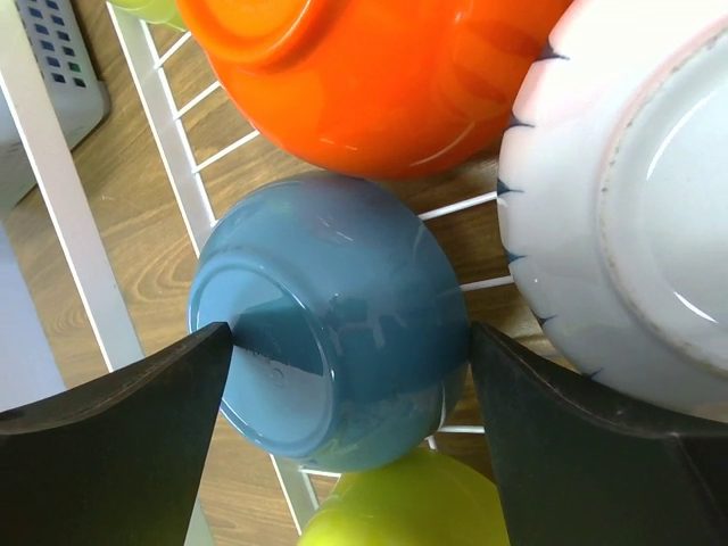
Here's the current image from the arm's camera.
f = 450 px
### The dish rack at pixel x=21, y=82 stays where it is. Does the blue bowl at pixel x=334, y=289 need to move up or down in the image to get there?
up

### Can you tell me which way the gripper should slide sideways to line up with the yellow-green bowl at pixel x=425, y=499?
right

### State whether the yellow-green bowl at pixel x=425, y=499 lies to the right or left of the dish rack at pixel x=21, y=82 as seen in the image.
right

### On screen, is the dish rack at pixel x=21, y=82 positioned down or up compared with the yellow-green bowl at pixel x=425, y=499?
up

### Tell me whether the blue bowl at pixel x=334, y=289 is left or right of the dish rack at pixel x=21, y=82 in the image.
right

